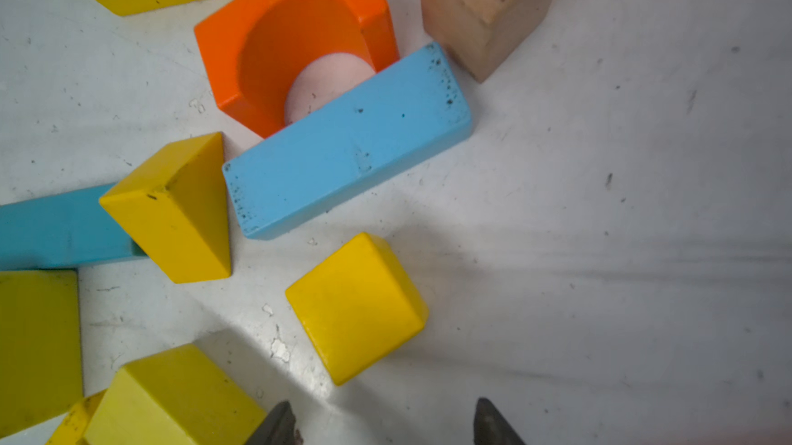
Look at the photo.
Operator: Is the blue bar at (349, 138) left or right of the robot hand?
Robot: Left
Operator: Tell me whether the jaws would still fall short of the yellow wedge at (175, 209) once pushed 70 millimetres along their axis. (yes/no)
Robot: No
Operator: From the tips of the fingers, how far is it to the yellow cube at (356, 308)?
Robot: 37 millimetres
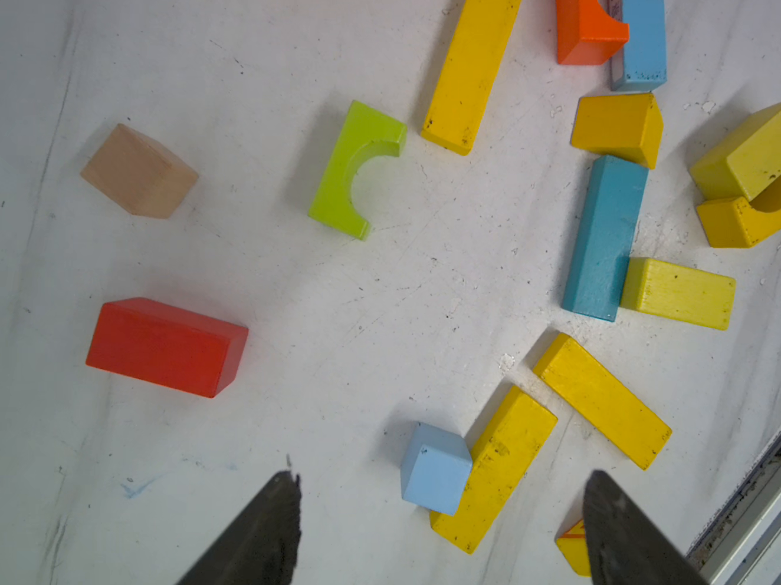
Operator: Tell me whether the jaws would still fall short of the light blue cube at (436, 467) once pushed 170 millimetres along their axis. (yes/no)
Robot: No
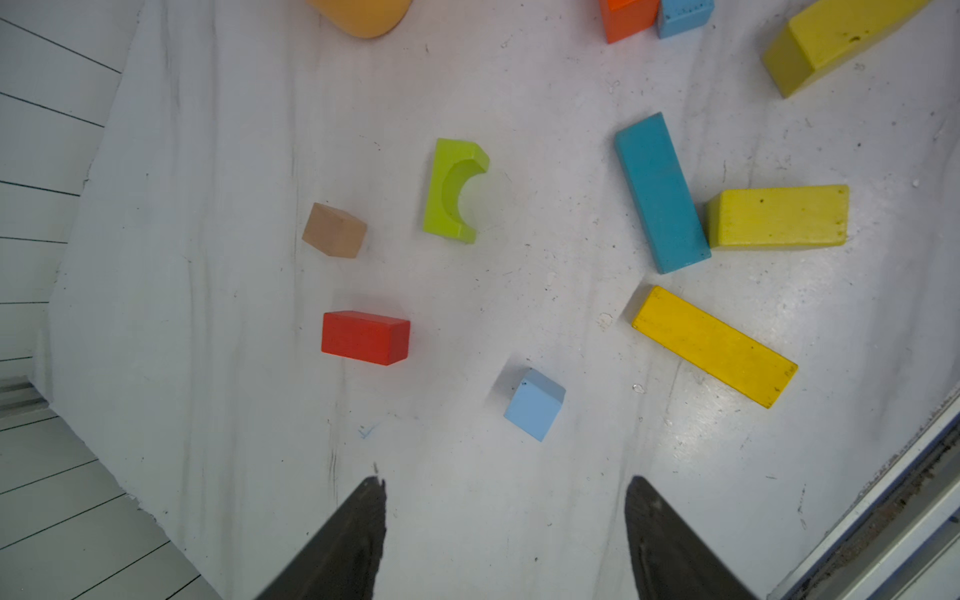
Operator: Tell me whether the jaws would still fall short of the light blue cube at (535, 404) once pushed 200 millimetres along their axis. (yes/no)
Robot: No
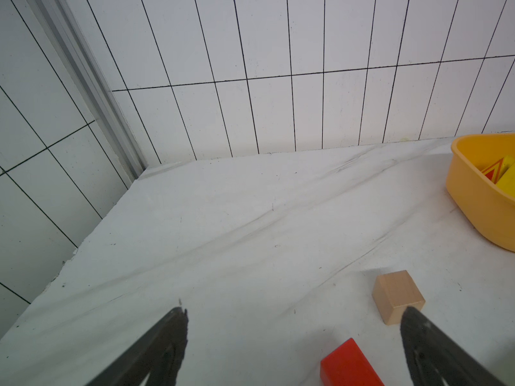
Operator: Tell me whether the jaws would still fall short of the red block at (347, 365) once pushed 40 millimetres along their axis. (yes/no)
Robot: No
